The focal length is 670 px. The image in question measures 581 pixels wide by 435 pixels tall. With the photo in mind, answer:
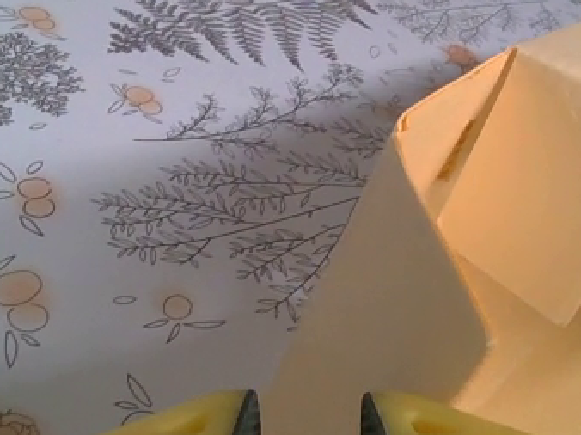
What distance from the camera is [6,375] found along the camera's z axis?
16.4 centimetres

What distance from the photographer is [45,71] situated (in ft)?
0.80

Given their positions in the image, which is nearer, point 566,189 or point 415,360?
point 415,360

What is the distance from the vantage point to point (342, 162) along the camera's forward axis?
259 mm

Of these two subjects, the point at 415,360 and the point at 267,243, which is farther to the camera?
the point at 267,243

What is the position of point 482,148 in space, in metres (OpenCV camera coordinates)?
(0.041, -0.015, 0.144)

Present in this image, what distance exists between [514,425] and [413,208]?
12.6 centimetres

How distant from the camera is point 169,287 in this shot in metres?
0.20

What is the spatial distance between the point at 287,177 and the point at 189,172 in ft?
0.12

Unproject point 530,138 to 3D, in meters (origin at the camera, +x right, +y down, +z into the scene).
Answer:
(0.050, -0.016, 0.137)

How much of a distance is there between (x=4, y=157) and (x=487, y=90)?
150mm

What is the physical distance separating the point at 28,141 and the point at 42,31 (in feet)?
0.21

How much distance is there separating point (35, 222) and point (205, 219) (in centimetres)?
5.2

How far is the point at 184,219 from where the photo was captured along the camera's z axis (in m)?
0.21

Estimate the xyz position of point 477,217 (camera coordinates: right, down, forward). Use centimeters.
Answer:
(4.2, 0.0, 15.0)

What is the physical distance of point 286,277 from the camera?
0.693 feet

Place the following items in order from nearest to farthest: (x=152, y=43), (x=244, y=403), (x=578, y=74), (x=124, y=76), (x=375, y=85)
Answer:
(x=244, y=403)
(x=578, y=74)
(x=124, y=76)
(x=152, y=43)
(x=375, y=85)

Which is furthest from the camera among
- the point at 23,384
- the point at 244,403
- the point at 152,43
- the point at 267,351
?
the point at 152,43

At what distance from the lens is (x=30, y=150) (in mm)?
215

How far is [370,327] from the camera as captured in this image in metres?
0.11

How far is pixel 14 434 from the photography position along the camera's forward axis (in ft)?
0.51

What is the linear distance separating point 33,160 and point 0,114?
0.080 ft

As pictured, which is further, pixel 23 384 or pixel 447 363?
pixel 23 384
